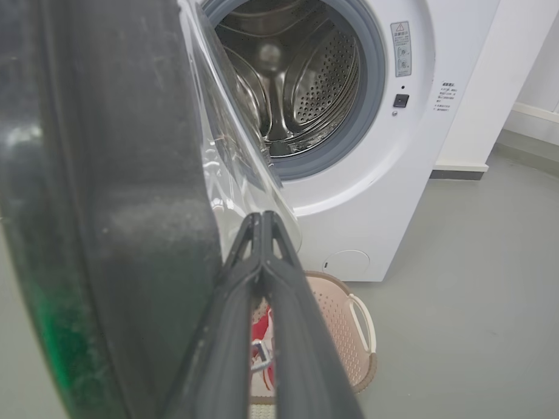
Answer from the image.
### I'm trying to tell which is farther from the camera, the point at (x=417, y=396) or the point at (x=468, y=250).
The point at (x=468, y=250)

### Which object, the point at (x=357, y=62) or the point at (x=473, y=395), has more distance to the camera?
The point at (x=473, y=395)

### How much more distant from the viewpoint is the point at (x=555, y=79) than the point at (x=475, y=133), in millimeters? No need to be exact.
269mm

